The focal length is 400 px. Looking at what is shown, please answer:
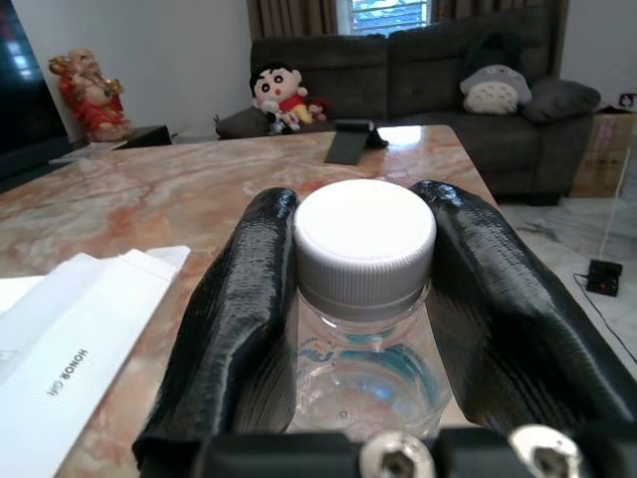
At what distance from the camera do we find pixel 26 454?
0.233m

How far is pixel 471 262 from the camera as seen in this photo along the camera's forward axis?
0.065 metres

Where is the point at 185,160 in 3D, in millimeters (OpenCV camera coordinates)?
(-273, -156, 846)

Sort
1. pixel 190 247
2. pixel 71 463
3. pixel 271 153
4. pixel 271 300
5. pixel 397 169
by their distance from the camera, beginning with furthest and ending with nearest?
pixel 271 153 → pixel 397 169 → pixel 190 247 → pixel 71 463 → pixel 271 300

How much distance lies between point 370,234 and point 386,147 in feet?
2.272

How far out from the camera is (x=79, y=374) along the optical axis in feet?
0.935

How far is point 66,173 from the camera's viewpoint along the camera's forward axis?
88.1 cm

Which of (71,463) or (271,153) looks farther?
(271,153)

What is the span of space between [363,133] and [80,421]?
1.965 feet

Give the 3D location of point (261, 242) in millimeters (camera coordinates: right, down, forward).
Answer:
(-9, 1, 69)

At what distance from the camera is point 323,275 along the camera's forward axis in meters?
0.074

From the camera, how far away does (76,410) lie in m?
0.263

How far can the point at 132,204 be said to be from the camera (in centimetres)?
62.8

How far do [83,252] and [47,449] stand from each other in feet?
0.981

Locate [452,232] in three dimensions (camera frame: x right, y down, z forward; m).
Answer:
(0.025, 0.000, 0.072)

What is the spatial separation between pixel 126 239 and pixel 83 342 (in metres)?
0.221

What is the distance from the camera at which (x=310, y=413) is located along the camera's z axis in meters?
0.104

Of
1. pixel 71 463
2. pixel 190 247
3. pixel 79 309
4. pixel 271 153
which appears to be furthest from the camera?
pixel 271 153

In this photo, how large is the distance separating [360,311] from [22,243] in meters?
0.615

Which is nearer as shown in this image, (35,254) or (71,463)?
(71,463)

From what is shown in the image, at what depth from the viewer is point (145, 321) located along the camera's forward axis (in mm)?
343

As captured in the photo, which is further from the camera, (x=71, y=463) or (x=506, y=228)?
(x=71, y=463)

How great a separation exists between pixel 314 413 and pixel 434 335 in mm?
40
